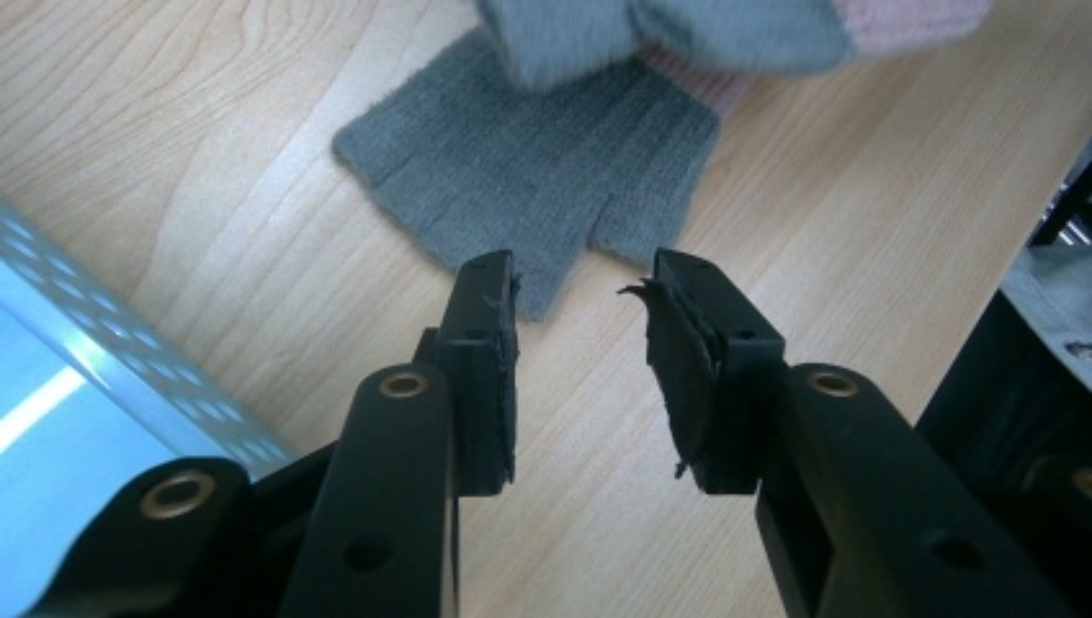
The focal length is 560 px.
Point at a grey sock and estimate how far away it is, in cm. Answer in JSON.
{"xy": [503, 168], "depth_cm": 19.3}
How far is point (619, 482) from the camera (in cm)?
18.9
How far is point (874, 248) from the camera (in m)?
0.225
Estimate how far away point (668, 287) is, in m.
0.101
